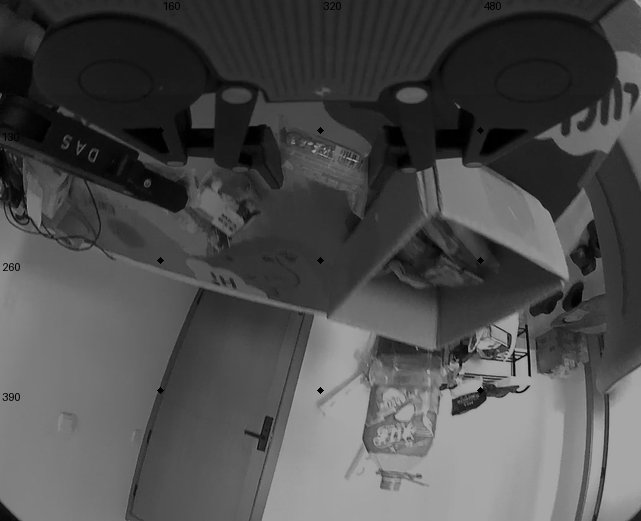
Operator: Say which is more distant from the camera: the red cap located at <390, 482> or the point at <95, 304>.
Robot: the point at <95, 304>
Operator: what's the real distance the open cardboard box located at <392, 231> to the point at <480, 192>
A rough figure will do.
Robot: 0.07 m
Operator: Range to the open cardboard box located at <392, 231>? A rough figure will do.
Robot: 0.21 m
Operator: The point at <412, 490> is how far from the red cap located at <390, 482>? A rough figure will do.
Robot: 1.64 m
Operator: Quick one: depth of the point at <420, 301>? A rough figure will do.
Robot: 0.38 m
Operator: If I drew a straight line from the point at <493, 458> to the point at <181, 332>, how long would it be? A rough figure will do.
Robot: 2.43 m
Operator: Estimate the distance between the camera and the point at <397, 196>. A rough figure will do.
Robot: 0.22 m
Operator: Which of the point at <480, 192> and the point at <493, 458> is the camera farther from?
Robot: the point at <493, 458>
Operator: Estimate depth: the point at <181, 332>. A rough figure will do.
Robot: 1.89 m
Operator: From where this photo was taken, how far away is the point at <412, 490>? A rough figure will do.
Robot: 1.38 m
